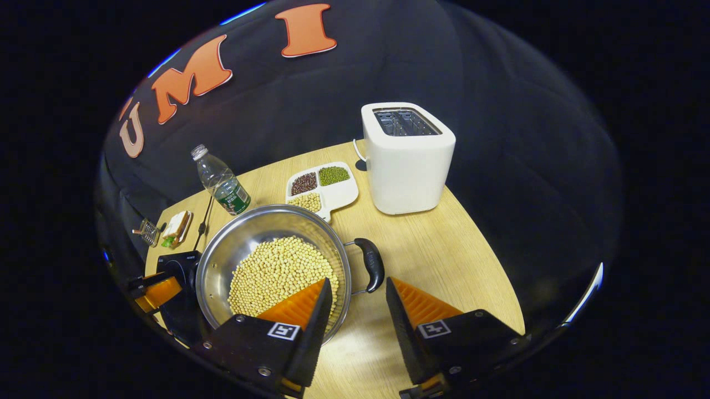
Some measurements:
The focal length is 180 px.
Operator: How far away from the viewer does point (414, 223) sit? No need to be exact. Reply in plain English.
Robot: Point (414, 223) sits about 0.27 meters away.
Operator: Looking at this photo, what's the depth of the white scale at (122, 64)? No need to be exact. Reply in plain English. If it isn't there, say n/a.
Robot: n/a
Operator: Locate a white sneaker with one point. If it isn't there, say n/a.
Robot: n/a
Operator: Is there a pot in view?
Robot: Yep
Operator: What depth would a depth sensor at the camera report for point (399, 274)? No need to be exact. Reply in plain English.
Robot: Around 0.22 meters.
